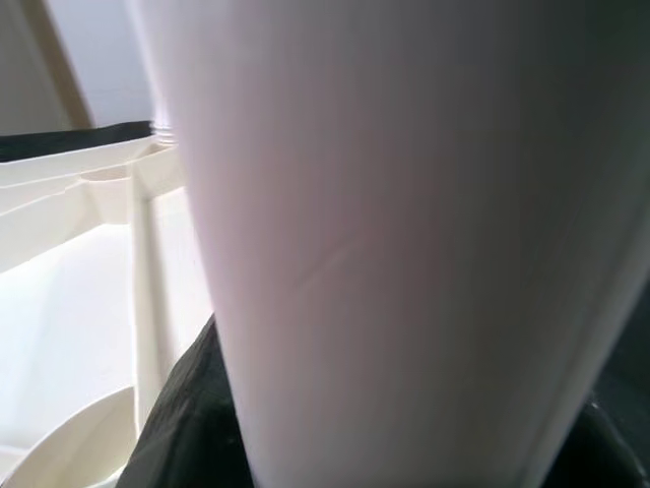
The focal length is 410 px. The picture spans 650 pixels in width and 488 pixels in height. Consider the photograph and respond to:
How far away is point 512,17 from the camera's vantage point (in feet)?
0.125

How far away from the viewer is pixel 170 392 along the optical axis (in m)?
0.064

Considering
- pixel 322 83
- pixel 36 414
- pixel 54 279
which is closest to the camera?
pixel 322 83

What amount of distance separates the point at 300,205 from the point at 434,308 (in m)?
0.021

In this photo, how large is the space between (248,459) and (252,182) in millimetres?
44

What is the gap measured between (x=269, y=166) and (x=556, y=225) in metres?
0.034

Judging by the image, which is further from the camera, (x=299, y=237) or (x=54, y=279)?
(x=54, y=279)

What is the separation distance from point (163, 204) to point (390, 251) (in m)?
0.309

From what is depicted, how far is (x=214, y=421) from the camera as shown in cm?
6.0

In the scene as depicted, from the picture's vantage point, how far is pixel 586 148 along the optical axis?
0.145ft

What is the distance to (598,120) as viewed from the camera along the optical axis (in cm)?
4.3

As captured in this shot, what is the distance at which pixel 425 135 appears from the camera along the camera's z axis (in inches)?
1.67

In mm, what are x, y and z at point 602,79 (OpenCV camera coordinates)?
(28, -16, 41)

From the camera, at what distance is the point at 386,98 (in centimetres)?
4.1

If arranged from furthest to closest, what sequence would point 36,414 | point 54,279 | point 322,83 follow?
point 54,279
point 36,414
point 322,83

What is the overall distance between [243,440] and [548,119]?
0.060 m

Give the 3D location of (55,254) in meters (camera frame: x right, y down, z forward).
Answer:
(-0.195, 0.010, 0.295)

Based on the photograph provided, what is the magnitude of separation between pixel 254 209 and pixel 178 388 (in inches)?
1.29

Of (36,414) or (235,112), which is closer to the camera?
(235,112)

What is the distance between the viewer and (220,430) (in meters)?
0.060

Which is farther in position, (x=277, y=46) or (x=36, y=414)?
(x=36, y=414)

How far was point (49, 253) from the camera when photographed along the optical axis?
0.969 ft

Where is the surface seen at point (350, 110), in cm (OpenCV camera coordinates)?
(0.3, -1.4, 4.3)
